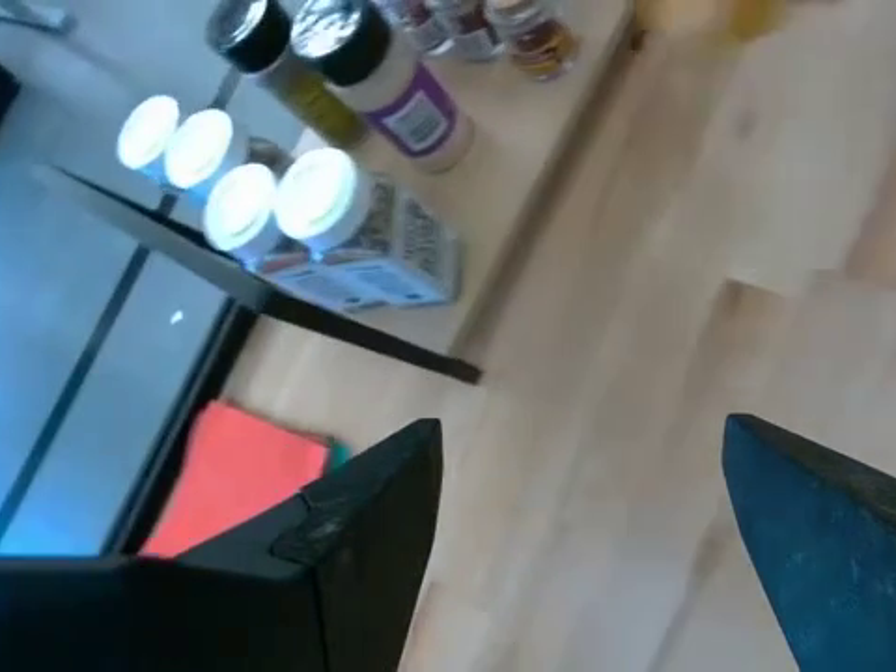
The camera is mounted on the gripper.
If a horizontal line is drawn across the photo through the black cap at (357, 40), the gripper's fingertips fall below it.
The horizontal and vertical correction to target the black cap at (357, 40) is 0.09m left and 0.09m up.
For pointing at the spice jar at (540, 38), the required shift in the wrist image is up.
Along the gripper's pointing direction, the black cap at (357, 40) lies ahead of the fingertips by 0.22m.
